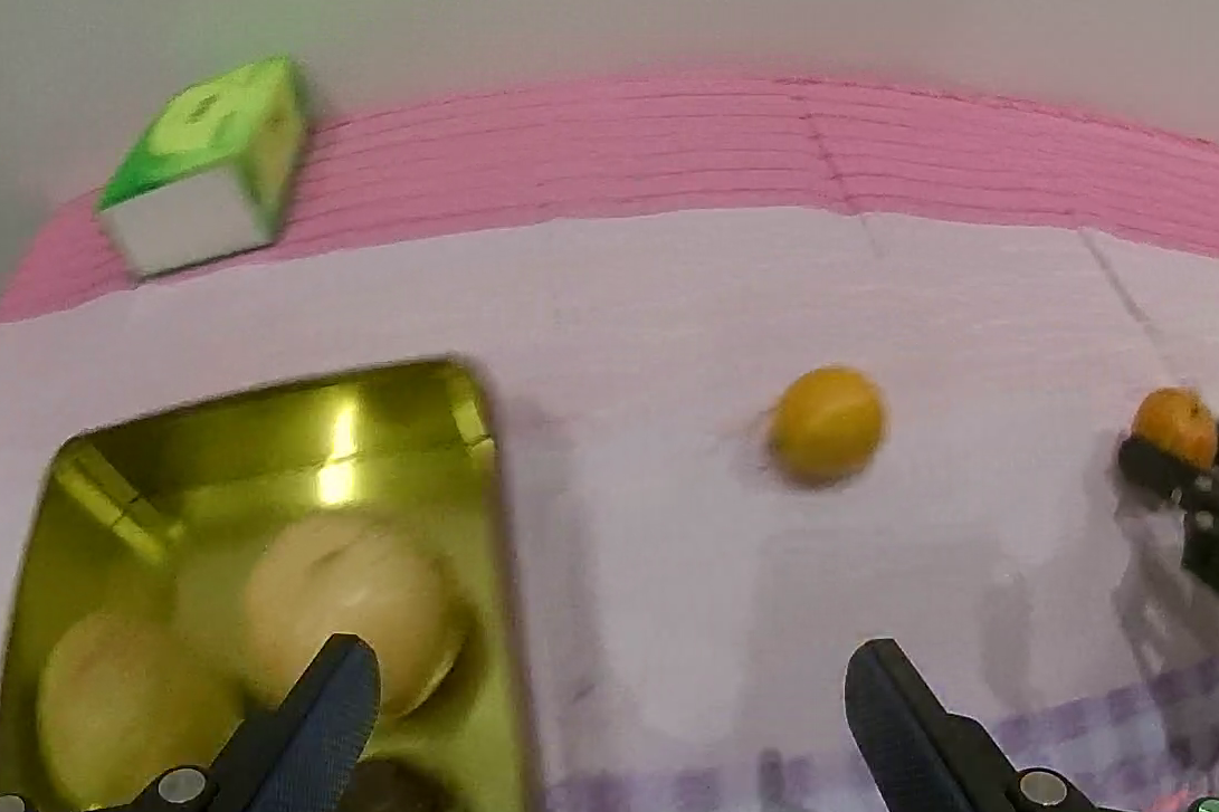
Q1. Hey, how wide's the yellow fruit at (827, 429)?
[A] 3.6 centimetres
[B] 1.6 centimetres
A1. A

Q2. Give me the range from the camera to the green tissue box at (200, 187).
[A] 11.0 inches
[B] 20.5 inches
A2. A

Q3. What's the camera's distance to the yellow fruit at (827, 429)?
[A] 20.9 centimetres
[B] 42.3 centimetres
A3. A

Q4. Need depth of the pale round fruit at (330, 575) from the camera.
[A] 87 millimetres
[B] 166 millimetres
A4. B

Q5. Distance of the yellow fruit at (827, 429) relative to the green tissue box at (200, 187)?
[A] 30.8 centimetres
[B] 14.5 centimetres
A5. A

